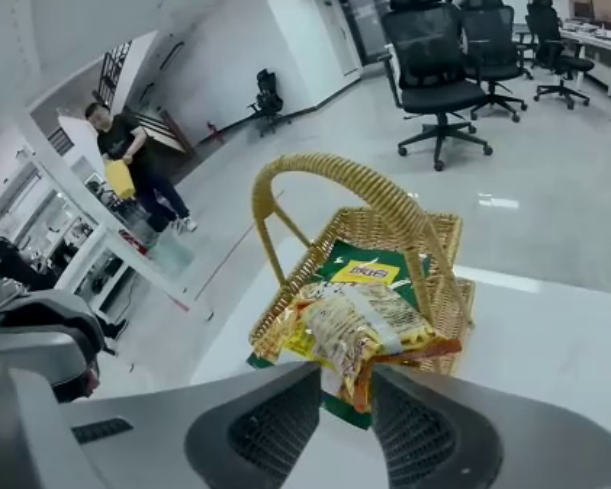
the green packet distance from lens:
220 millimetres
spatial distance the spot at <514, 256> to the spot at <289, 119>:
4370 millimetres
